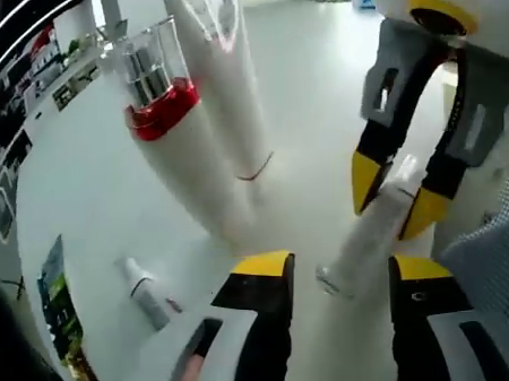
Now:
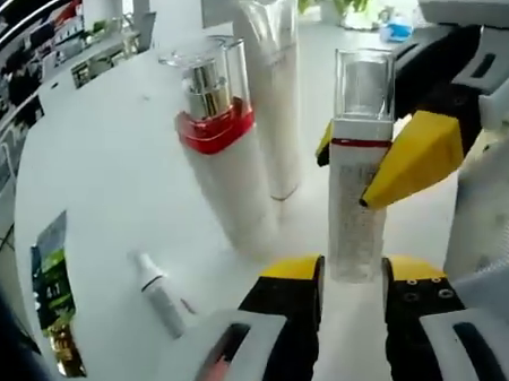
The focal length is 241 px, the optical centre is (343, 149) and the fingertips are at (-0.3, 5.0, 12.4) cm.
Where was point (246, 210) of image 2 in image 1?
[208, 195]
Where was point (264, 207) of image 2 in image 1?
[230, 189]
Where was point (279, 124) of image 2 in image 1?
[232, 99]
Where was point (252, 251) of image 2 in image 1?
[228, 238]
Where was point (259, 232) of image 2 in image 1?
[230, 217]
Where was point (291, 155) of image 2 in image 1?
[252, 130]
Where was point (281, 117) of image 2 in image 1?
[231, 91]
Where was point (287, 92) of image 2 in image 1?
[234, 63]
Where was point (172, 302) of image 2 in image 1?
[158, 303]
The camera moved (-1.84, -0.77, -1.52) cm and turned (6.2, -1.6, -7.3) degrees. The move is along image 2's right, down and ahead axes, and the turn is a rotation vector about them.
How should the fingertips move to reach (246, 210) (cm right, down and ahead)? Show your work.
Same point in image 1: (208, 195)
Lens distortion: too large to triangulate
Estimated depth ≈ 13.8 cm
Right of the camera ≈ -6.1 cm
Down from the camera ≈ 3.9 cm
Offset = (right, down, depth) - fingertips = (-6.1, 3.9, 13.8) - (-0.3, 5.0, 12.4) = (-5.8, -1.1, 1.4) cm
Between the fingers? no
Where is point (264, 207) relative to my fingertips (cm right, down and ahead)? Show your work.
Same point in image 1: (230, 189)
Lens distortion: too large to triangulate
Estimated depth ≈ 15.4 cm
Right of the camera ≈ -5.4 cm
Down from the camera ≈ 4.0 cm
Offset = (right, down, depth) - fingertips = (-5.4, 4.0, 15.4) - (-0.3, 5.0, 12.4) = (-5.1, -1.0, 3.0) cm
Between the fingers? no
